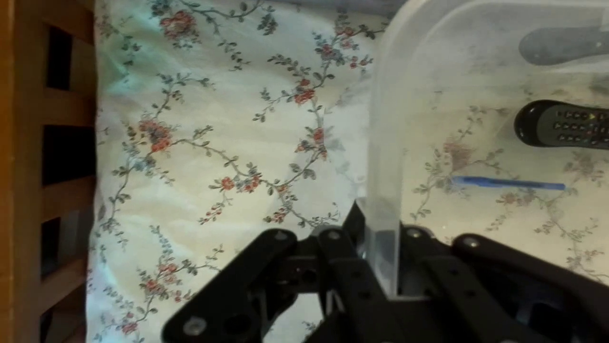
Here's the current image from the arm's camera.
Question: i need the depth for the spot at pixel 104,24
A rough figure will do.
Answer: 38 cm

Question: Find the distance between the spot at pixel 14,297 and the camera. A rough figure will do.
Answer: 28 cm

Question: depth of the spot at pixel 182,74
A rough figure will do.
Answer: 38 cm

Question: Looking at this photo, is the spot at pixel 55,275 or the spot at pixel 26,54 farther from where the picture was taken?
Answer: the spot at pixel 55,275

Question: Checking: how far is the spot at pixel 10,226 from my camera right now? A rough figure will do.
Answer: 28 cm

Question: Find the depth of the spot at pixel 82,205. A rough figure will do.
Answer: 41 cm

